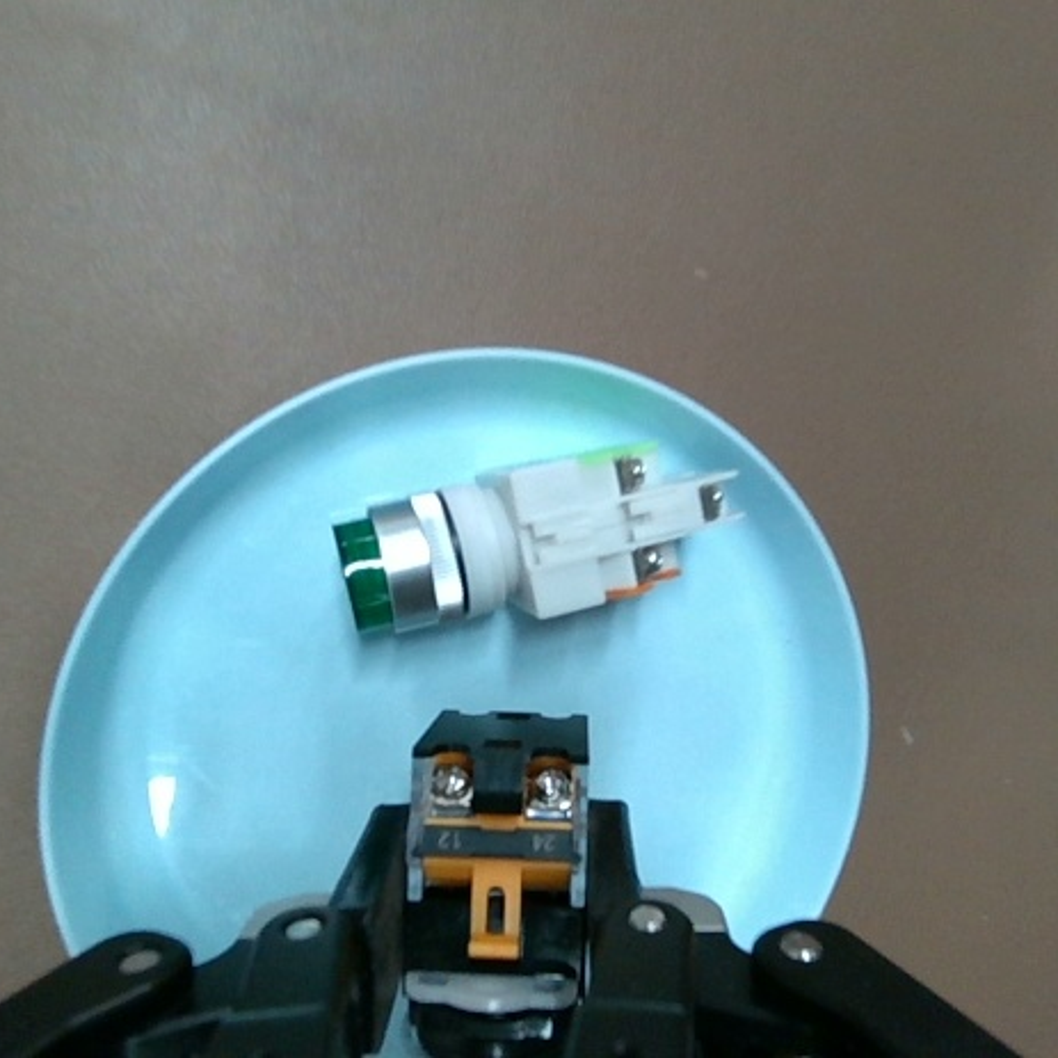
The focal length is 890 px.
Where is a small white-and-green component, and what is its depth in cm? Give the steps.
Pixel: (572, 533)
Edges: (345, 578), (724, 504)
Size in pixels = √((724 − 345)² + (578 − 504)²) = 386 px
True size ≈ 7.9 cm
Distance = focal length × true size ÷ size in pixels = 890 × 7.9 ÷ 386 = 18.2 cm
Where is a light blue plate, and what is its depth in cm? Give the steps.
Pixel: (231, 732)
Edges: (65, 661), (858, 641)
Size in pixels = √((858 − 65)² + (661 − 641)²) = 793 px
True size ≈ 17.5 cm
Distance = focal length × true size ÷ size in pixels = 890 × 17.5 ÷ 793 = 19.6 cm
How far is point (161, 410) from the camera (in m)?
0.184
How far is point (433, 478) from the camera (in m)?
0.194
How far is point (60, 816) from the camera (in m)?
0.169
